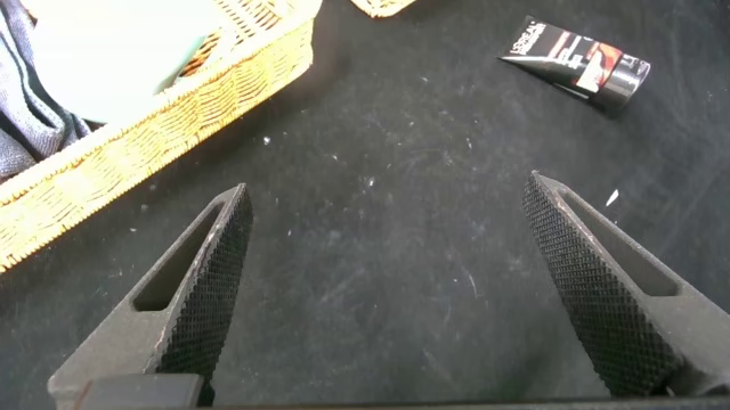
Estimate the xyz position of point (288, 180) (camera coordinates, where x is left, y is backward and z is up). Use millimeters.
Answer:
(55, -289, 18)

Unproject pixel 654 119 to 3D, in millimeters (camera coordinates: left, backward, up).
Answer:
(-309, -381, 89)

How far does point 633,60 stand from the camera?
0.34 metres

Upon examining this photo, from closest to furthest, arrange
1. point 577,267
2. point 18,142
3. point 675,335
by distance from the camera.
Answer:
point 675,335, point 577,267, point 18,142

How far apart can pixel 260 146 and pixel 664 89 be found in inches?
17.00

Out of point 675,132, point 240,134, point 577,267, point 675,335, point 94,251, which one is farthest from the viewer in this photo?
point 675,132

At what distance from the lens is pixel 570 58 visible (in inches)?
13.75

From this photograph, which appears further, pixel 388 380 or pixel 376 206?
pixel 376 206

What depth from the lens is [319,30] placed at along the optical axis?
13.32 inches

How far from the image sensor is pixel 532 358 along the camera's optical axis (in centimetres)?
27.6

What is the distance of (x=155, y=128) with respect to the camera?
0.779ft

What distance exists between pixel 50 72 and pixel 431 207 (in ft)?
0.90

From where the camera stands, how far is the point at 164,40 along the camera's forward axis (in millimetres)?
216

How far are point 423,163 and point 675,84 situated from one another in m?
0.32

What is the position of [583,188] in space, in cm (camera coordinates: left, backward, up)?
(-20.6, -33.4, 1.4)

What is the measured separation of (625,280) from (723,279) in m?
0.38

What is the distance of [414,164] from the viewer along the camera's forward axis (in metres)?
0.31

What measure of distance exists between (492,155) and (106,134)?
289 millimetres

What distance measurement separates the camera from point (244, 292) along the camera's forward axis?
25.8 centimetres

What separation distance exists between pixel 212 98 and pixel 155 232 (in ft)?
0.34

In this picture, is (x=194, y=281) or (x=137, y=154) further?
(x=137, y=154)

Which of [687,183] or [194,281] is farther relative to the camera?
[687,183]

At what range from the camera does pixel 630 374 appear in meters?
0.07
